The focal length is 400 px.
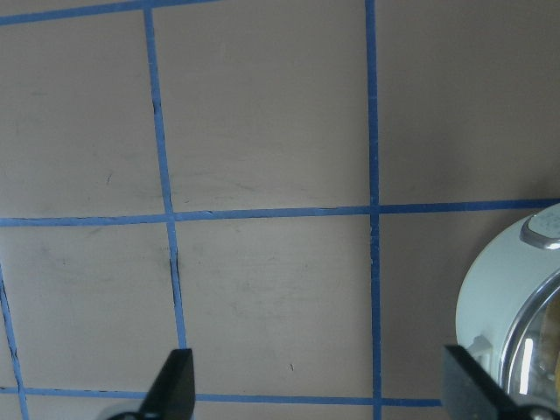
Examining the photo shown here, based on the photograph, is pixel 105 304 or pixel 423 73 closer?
pixel 423 73

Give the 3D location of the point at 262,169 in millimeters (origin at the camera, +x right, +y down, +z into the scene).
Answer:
(-24, -45, 459)

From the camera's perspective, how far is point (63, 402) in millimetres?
548

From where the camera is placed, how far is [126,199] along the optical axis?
48.6 cm

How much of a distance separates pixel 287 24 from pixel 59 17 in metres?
0.261

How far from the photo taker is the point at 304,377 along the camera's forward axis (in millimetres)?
498

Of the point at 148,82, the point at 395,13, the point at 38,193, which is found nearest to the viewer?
the point at 395,13

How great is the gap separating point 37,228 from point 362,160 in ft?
1.341

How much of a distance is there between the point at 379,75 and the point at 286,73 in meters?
0.099

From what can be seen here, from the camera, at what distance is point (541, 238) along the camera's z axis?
1.133 ft

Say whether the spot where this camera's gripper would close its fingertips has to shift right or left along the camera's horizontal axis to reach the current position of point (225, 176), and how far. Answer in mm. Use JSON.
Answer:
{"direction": "left", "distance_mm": 79}

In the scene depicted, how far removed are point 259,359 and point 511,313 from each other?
11.61 inches

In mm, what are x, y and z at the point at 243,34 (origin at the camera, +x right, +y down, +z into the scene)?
(-43, -188, 436)

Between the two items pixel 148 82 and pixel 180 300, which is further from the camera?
pixel 180 300

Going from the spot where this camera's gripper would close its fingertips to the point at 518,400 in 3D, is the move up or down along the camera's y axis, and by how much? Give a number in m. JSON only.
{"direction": "down", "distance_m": 0.100}

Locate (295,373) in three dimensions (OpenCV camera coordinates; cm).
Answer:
(1.4, 20.2, 49.8)

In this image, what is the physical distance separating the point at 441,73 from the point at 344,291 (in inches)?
10.24

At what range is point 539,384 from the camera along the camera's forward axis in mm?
405

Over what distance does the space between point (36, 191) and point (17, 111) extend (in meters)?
0.097

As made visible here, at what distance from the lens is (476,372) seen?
124mm

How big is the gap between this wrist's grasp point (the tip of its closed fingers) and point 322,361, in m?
0.356

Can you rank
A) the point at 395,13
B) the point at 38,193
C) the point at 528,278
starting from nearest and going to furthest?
the point at 528,278, the point at 395,13, the point at 38,193

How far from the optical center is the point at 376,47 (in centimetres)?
42.2

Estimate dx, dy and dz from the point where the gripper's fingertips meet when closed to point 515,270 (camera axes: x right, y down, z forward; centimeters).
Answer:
(18.6, -0.6, 18.5)

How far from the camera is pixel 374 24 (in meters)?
0.419

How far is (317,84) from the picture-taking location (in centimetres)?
43.6

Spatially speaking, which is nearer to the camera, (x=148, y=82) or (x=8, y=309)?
(x=148, y=82)
